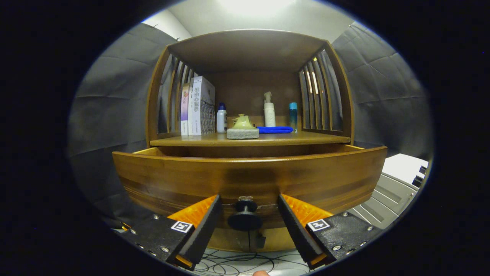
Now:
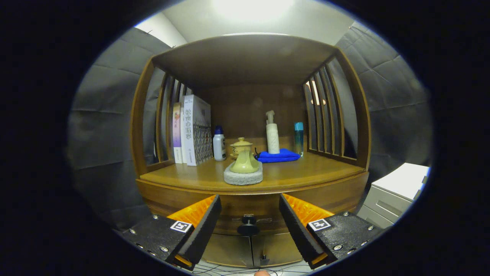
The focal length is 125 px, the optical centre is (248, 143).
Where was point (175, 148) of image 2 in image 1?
[182, 121]
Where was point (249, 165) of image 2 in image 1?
[248, 124]
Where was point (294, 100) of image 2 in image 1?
[290, 85]
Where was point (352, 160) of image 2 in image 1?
[339, 132]
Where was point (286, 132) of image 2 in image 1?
[282, 112]
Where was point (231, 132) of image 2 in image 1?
[233, 111]
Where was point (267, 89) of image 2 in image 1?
[265, 75]
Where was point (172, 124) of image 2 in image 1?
[181, 101]
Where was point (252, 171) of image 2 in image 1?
[250, 128]
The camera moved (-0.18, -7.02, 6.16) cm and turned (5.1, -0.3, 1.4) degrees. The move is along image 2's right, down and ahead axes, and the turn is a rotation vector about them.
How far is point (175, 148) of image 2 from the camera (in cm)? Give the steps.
Match in image 1: (182, 121)
Lens distortion: too large to triangulate
Depth by eye ≈ 38.4 cm
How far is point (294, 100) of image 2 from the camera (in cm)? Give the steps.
Match in image 1: (290, 85)
Lens distortion: too large to triangulate
Depth by eye ≈ 54.1 cm
